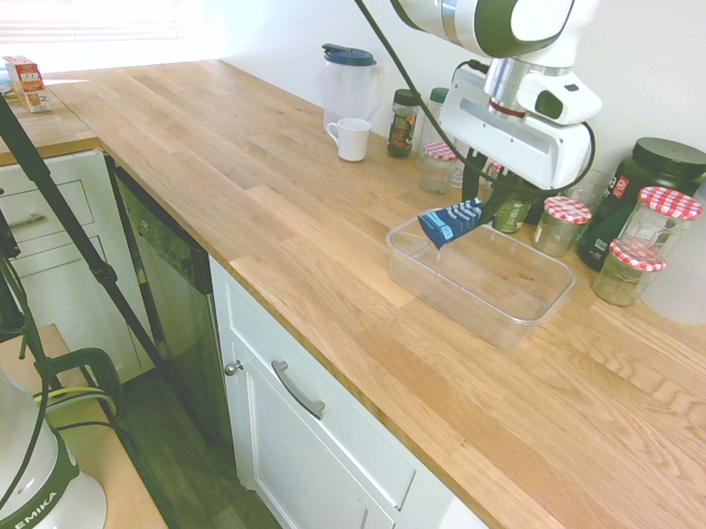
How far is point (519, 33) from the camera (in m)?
0.384
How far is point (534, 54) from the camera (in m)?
0.443
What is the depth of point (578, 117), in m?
0.445
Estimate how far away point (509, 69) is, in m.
0.464
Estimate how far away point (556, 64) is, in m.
0.455
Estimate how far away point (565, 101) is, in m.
0.440
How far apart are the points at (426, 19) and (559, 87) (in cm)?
15.7
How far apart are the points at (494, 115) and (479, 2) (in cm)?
17.7
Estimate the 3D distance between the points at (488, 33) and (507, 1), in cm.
2.8
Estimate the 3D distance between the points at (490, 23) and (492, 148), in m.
0.185
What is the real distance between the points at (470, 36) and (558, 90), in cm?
12.0
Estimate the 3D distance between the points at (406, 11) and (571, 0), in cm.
16.2
